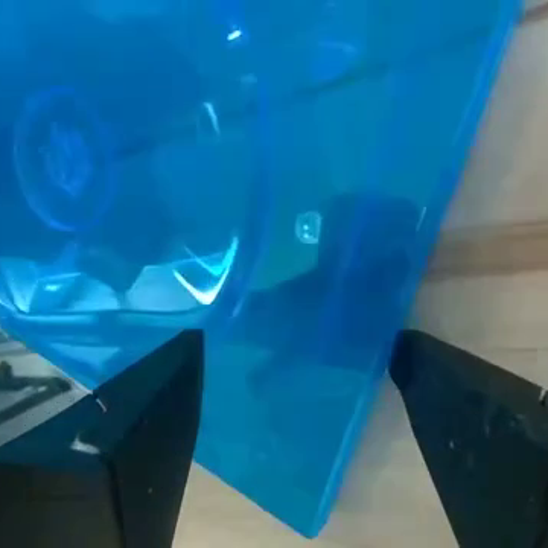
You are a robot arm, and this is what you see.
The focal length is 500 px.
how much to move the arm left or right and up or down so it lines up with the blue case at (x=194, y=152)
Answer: left by 0.028 m, up by 0.042 m
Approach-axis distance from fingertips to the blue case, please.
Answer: 0.024 m
